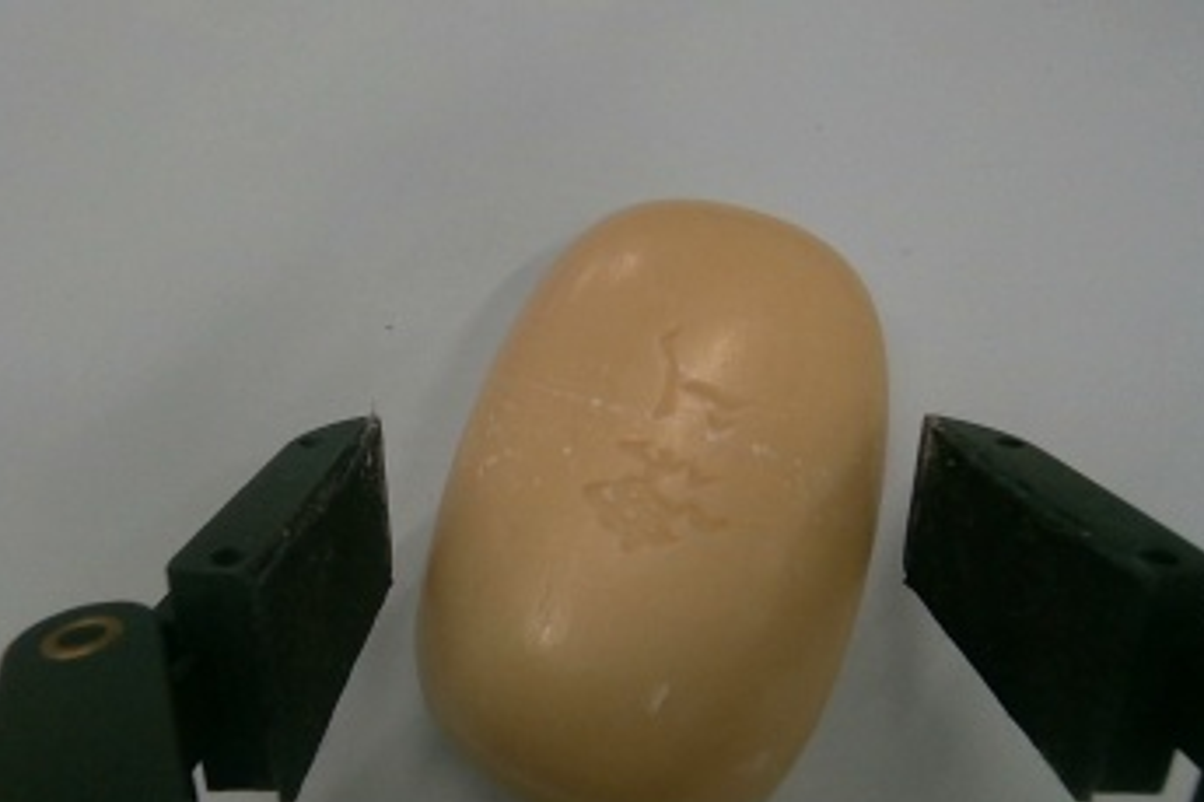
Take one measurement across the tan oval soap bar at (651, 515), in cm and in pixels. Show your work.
Real size ≈ 5.7 cm
Edges: (457, 463), (862, 573)
Size in pixels = sqrt((862 - 457)^2 + (573 - 463)^2) = 420 px
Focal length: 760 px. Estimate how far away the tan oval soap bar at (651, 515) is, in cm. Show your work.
Distance from the camera = focal length * real size / size in pixels = 760 * 5.7 / 420 = 10.3 cm
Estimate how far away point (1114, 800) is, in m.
0.10
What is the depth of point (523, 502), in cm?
10.1
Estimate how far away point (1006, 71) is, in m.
0.15
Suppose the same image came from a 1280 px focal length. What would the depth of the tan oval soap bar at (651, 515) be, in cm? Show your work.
Distance from the camera = focal length * real size / size in pixels = 1280 * 5.7 / 420 = 17.4 cm
